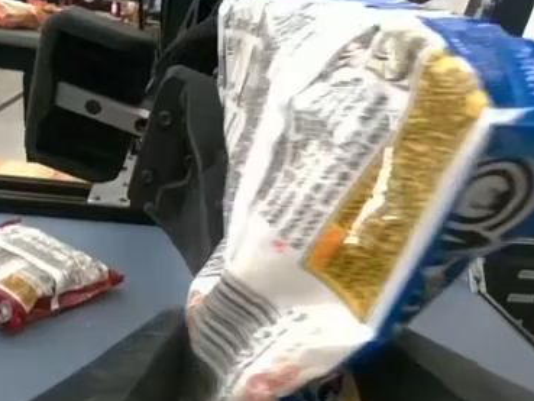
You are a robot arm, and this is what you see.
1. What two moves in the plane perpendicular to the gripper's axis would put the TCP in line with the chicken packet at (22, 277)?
172 millimeters to the left, 95 millimeters down
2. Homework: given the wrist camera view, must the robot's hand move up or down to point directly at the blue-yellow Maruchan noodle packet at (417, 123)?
Up
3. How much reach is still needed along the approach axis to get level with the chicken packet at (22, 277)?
241 millimeters
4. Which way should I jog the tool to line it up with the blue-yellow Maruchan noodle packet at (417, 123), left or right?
Right
